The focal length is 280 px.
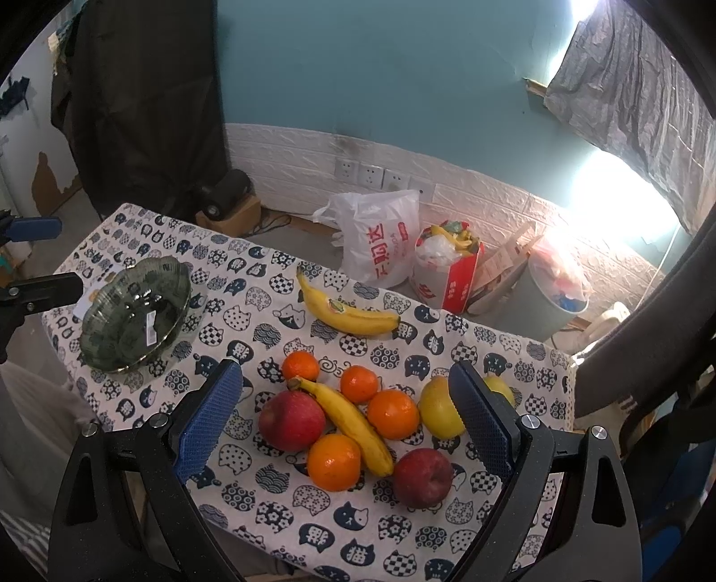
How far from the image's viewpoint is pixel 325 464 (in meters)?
0.24

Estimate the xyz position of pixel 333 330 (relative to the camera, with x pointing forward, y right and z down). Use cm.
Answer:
(40.4, -1.9, 6.0)

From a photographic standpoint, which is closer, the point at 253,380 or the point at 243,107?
the point at 253,380

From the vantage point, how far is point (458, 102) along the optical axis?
571 millimetres

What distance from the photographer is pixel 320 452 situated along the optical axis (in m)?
0.25

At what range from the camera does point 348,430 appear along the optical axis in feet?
0.96

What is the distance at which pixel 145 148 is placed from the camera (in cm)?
62.4

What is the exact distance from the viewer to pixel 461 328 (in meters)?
0.39

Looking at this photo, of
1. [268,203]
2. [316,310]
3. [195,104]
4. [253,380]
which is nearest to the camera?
[253,380]

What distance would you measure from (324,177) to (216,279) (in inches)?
24.70

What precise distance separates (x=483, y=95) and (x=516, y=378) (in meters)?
0.68

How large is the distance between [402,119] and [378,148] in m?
0.13

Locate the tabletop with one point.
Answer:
[448,537]

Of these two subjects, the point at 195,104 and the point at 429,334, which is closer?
the point at 429,334

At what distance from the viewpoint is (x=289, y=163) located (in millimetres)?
938

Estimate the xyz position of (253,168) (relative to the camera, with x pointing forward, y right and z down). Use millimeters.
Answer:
(1013, -381, -499)

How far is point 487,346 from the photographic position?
1.210 ft

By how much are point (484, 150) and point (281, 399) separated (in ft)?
2.55
